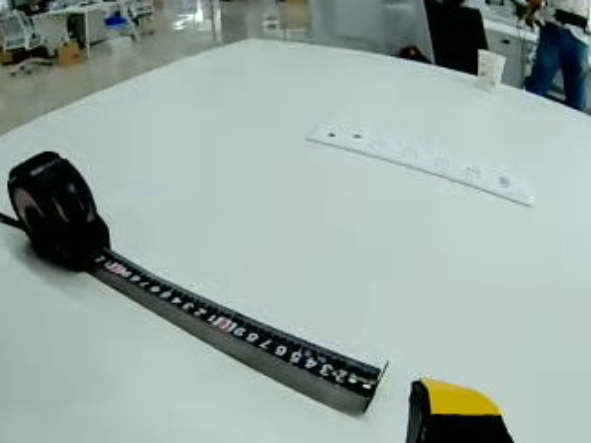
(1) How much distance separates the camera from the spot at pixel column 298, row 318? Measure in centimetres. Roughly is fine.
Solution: It's roughly 25 cm from the lens.
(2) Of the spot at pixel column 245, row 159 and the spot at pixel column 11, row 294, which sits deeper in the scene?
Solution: The spot at pixel column 245, row 159 is deeper.
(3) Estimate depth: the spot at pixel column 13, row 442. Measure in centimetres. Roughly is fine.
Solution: About 14 cm from the camera.
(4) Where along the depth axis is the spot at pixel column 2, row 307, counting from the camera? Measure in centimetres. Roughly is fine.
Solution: Depth: 23 cm.
